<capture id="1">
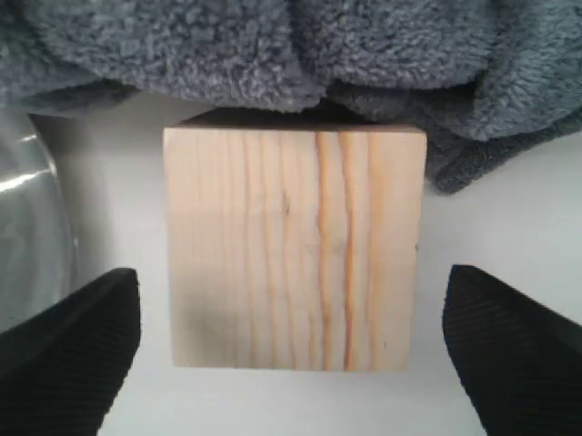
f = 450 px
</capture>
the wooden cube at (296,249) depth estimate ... 139 millimeters.
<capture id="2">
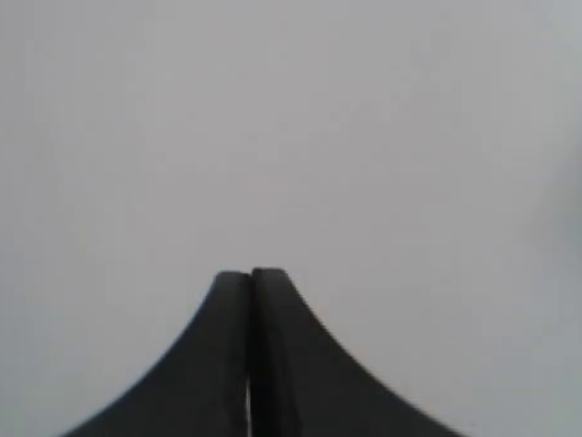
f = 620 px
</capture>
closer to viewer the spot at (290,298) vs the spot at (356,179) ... The spot at (290,298).
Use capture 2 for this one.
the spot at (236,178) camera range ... 303 millimeters.
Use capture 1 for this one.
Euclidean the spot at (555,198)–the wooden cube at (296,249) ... 146 millimeters.
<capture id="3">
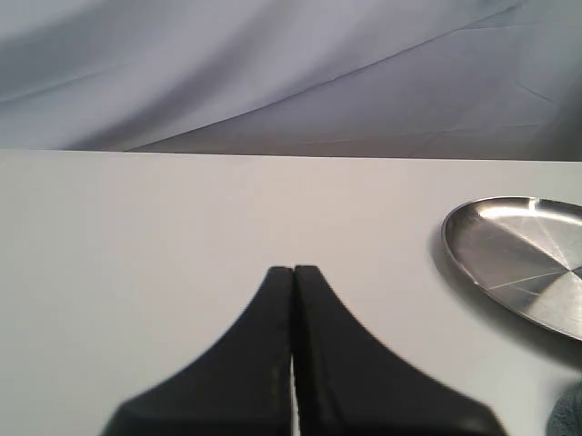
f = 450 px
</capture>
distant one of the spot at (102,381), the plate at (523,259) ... The plate at (523,259).
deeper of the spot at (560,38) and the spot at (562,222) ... The spot at (560,38).
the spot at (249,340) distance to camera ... 78 millimeters.
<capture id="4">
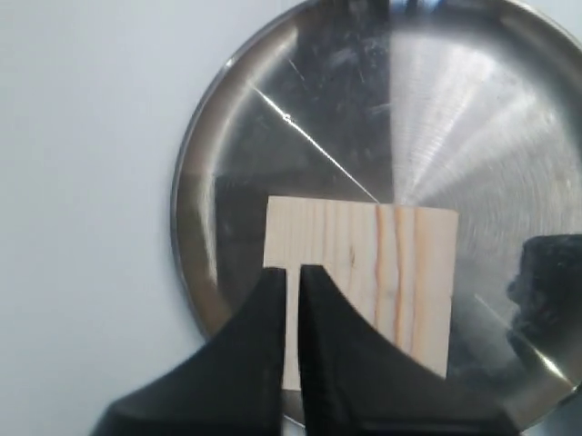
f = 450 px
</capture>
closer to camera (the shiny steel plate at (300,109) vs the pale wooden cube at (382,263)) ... The pale wooden cube.
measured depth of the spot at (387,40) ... 260 millimeters.
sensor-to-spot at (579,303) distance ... 256 millimeters.
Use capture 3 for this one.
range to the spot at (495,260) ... 461 millimeters.
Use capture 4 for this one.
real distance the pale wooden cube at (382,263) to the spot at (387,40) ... 139 millimeters.
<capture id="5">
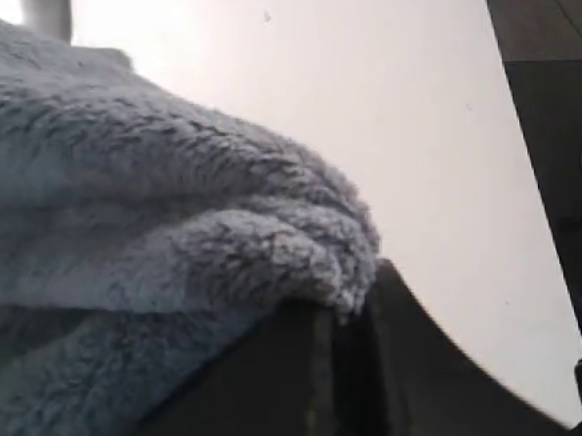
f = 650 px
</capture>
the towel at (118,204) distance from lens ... 107 millimeters.
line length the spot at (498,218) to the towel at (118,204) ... 547 millimeters.
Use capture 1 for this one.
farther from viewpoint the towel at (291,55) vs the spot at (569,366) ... The towel at (291,55).
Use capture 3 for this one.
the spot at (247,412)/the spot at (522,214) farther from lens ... The spot at (522,214).
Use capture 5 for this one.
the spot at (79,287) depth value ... 107 millimeters.
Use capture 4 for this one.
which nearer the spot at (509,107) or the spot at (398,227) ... The spot at (398,227).
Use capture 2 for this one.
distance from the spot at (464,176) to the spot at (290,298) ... 221 millimeters.
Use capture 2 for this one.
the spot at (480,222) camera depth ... 311 millimeters.
